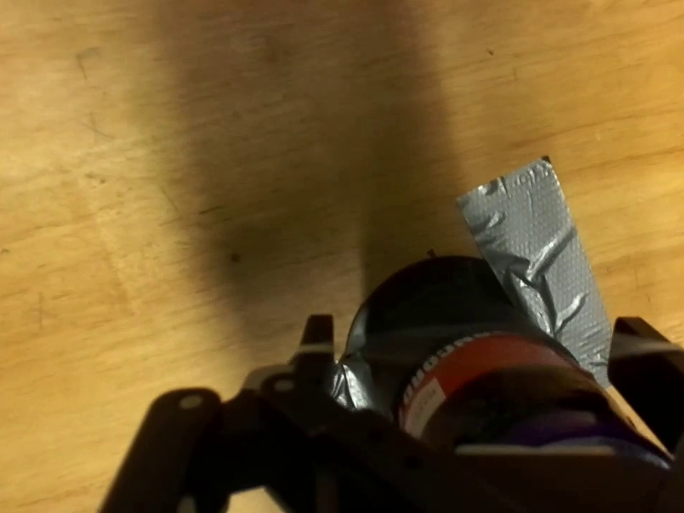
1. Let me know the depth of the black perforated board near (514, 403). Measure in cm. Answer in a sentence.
I can't answer that: there isn't a black perforated board in the photo.
2. Tell me how far into the scene pixel (442, 63) sits, measured from the camera. Measure in cm. Tell me briefly.
In camera coordinates, pixel (442, 63) has a depth of 22.7 cm.
3. Let me know the depth of the bottle near (486, 363). Measure in cm. Answer in a sentence.
From the viewpoint of this photo, the bottle near (486, 363) is 16.7 cm away.
4. How much distance separates the camera from pixel (87, 415) in cm? Tell me briefly.
Pixel (87, 415) appears at a camera distance of 25.7 cm.
